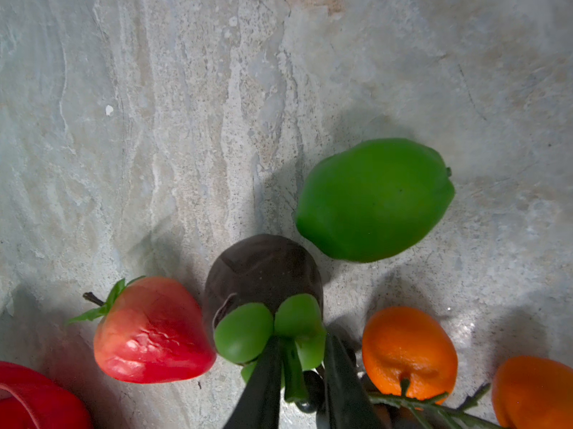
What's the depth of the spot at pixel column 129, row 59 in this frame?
18.8 cm
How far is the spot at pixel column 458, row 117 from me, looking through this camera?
11.1 cm
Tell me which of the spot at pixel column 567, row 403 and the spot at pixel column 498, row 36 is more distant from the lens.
the spot at pixel column 498, row 36
